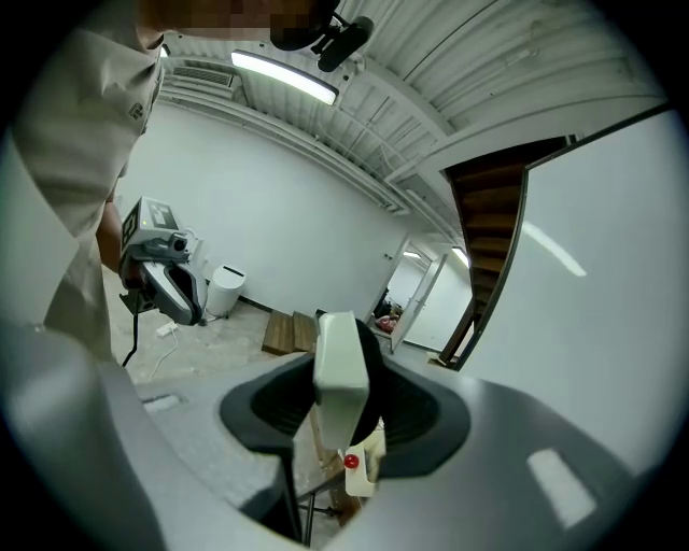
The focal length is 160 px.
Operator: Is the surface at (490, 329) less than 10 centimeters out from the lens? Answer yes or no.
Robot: no
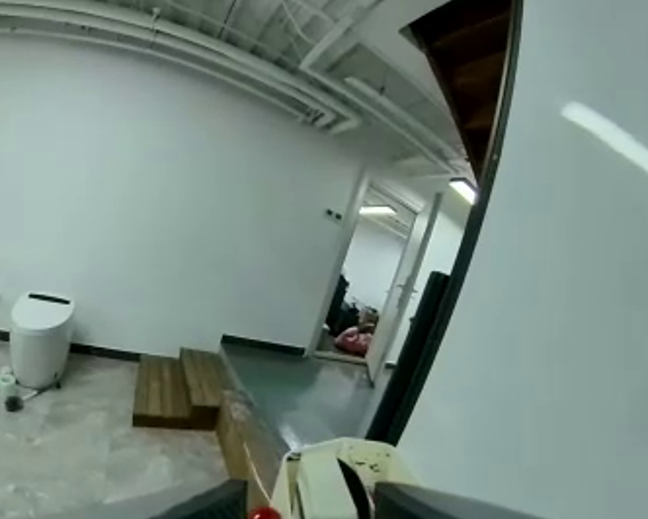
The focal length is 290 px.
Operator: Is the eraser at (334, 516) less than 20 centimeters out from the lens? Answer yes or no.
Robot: yes
